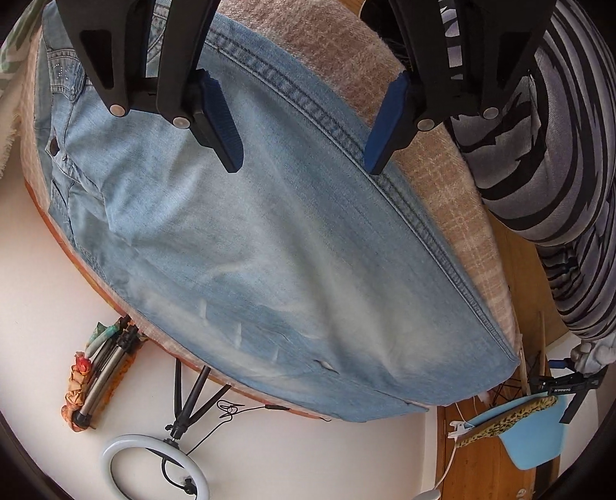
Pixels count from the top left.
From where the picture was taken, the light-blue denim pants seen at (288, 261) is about 16.9 cm away.
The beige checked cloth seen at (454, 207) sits 13.3 cm from the camera.
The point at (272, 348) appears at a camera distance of 26.8 cm.
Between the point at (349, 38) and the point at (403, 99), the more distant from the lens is the point at (349, 38).
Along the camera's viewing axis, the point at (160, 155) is 13.8 cm out.
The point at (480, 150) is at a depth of 9.9 cm.
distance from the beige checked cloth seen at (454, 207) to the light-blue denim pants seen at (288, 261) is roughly 12.1 cm
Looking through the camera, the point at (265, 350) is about 27.4 cm away.
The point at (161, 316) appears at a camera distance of 30.2 cm.
